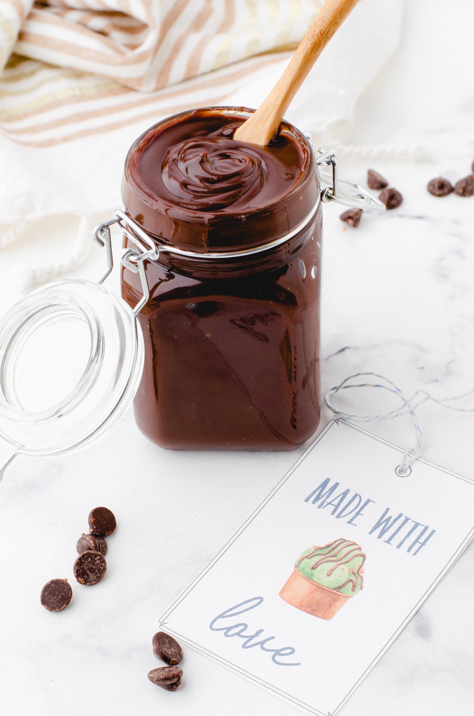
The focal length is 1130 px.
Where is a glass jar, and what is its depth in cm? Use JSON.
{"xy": [228, 311], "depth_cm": 42.7}
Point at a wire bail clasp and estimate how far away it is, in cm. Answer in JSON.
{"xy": [130, 253], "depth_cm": 42.1}
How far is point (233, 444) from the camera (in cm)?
48.7
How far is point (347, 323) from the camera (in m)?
0.550
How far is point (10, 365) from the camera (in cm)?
45.2
